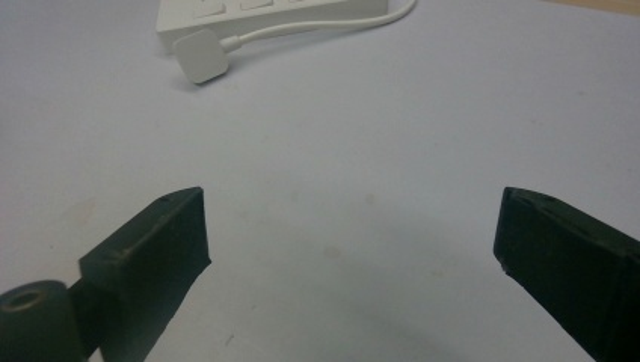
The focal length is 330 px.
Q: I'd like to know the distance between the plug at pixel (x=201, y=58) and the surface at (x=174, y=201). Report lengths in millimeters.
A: Best guess: 219 mm.
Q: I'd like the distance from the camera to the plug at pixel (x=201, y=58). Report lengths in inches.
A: It's roughly 10.4 in from the lens.
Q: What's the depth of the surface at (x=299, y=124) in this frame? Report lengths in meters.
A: Roughly 0.246 m from the viewpoint.
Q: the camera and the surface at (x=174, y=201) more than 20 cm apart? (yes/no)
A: no
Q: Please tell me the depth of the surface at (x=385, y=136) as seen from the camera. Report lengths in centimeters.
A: It's about 23.4 cm away.
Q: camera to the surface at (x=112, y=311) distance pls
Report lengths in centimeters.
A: 6.2 cm or so.
